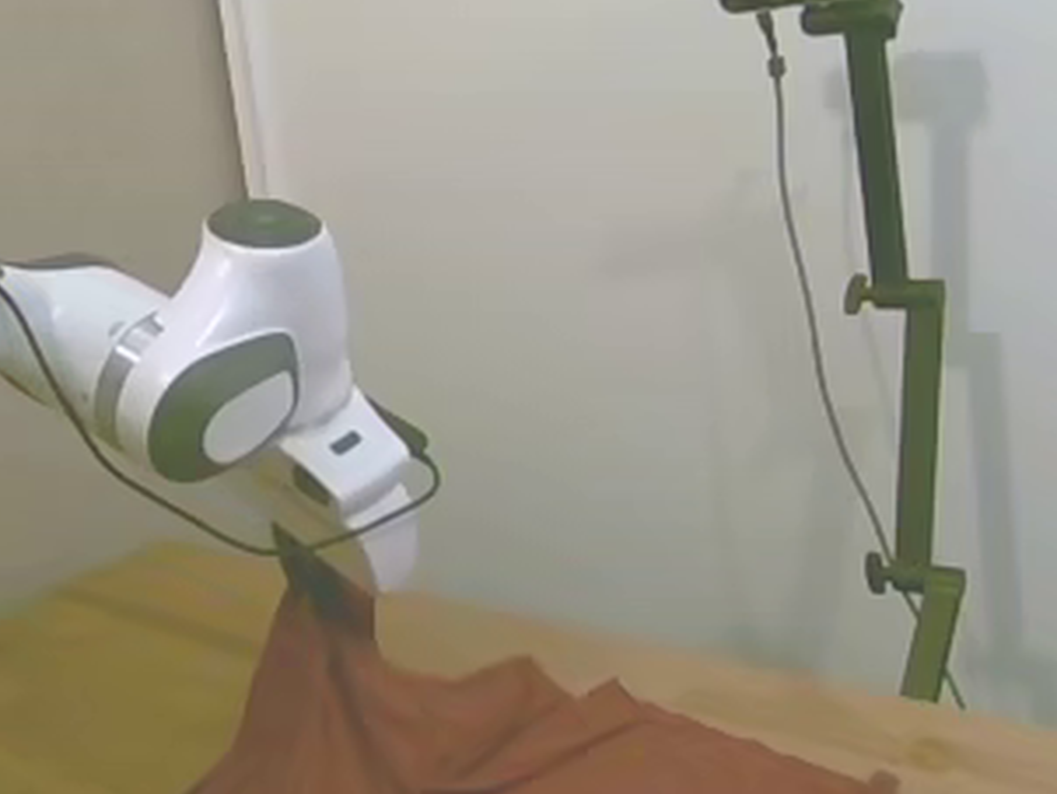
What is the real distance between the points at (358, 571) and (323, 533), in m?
0.036
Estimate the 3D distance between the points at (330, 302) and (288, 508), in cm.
18.1
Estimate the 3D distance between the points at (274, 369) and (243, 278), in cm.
5.5
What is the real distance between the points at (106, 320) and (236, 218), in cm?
9.7
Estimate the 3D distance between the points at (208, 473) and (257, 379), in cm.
6.4
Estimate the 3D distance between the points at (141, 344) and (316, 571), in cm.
28.0
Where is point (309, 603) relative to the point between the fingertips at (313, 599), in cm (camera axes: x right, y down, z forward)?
-0.2, 0.0, -1.9
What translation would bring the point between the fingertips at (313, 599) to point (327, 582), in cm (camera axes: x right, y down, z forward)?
1.1, -1.6, -2.2
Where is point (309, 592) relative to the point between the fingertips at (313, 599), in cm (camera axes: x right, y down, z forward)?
-0.2, -1.0, -2.9
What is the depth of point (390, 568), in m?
0.902
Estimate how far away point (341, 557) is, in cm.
92.3
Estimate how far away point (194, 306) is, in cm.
78.7
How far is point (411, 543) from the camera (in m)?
0.908
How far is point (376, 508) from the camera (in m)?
0.880
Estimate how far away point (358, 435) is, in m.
0.882
